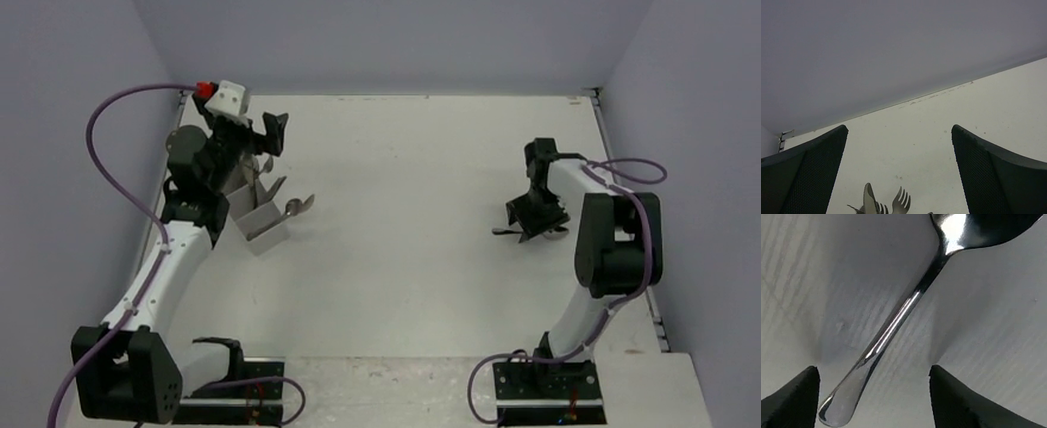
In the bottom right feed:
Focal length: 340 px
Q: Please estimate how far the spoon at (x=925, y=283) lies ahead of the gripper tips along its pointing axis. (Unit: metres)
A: 0.012 m ahead.
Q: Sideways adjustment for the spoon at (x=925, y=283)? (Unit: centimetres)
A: For the spoon at (x=925, y=283): 1.9 cm right.
